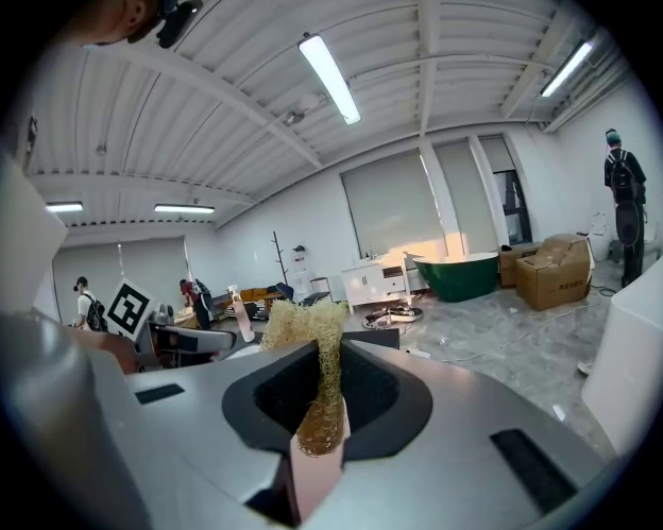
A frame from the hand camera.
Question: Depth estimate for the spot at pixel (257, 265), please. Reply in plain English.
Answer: Estimated at 12.5 ft.

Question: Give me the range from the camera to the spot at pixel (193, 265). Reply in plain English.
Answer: About 11.8 ft.

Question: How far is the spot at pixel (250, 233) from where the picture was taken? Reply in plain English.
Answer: Maybe 12.4 ft.

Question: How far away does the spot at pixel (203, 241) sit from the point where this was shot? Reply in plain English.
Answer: Roughly 12.8 ft.

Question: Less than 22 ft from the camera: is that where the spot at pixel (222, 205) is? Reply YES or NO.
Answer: YES

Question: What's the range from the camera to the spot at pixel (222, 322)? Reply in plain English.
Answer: About 11.4 ft from the camera.

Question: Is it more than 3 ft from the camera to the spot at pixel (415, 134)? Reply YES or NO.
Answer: YES

